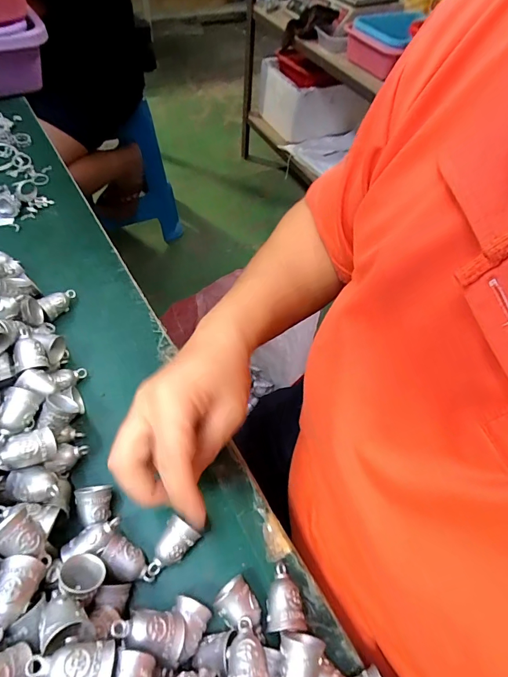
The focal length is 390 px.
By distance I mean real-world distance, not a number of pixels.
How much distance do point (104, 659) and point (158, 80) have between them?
1.88m

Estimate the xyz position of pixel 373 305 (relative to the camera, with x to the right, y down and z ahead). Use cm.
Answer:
(6.3, -1.7, 20.8)

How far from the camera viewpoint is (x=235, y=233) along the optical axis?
4.530 feet

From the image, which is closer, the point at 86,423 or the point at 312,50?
the point at 86,423

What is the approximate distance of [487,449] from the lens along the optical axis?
0.545 ft

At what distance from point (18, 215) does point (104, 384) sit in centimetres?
26.4

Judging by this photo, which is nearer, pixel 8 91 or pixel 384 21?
pixel 8 91

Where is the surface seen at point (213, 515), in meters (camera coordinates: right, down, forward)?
(-0.030, 0.129, 0.289)

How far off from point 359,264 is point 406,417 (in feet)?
0.30

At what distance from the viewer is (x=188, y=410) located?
231mm

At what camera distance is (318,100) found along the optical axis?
1.29 meters

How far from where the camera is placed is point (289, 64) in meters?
1.30

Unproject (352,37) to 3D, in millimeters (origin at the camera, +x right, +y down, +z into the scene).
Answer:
(249, -759, 973)

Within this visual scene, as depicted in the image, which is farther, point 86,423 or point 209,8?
point 209,8

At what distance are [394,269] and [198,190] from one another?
4.803 ft

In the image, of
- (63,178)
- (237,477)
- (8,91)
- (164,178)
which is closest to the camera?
(237,477)

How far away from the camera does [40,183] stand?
492mm

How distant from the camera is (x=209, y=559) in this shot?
27.3 cm

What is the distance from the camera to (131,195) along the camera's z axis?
1.21 metres

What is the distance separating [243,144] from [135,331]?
1404 millimetres

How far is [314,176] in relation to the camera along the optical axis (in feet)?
4.72

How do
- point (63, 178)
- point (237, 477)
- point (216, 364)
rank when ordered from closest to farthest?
point (216, 364) → point (237, 477) → point (63, 178)

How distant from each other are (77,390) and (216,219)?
1.19 metres
